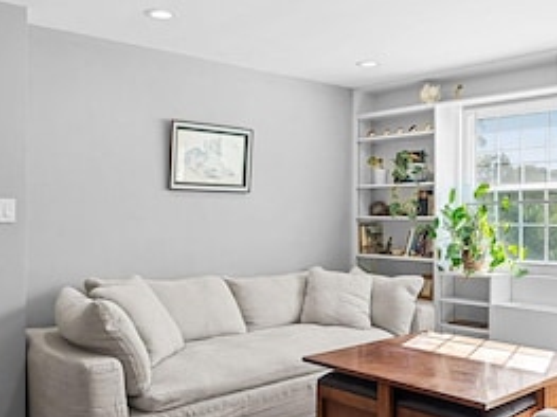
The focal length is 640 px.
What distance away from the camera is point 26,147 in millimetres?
3591

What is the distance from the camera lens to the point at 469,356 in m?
3.09

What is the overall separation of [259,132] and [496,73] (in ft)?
6.07

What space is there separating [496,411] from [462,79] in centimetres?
312

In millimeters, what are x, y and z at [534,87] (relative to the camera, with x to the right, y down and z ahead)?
(1831, -857, 4463)

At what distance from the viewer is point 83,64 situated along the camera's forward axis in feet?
13.1

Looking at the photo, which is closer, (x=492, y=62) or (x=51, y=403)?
(x=51, y=403)

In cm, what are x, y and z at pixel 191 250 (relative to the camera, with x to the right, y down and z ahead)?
(-60, 30, 452)

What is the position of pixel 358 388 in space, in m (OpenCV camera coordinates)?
(0.38, 0.84, 2.94)

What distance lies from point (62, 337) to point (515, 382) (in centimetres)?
225

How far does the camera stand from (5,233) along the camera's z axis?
3340 millimetres

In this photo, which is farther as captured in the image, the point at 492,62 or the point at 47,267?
the point at 492,62

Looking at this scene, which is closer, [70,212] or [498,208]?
[70,212]

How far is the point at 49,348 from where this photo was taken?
3232 mm

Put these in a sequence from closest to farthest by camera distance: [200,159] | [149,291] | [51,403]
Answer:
1. [51,403]
2. [149,291]
3. [200,159]

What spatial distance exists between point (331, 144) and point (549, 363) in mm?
2920

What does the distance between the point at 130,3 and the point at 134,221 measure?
1447mm

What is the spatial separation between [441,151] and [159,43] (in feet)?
7.38

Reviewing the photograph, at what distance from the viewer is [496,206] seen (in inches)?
190

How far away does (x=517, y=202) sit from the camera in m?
4.70

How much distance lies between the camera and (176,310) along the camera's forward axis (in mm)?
3927

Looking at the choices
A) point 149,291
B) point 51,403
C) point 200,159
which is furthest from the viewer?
point 200,159

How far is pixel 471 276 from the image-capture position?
4501 millimetres
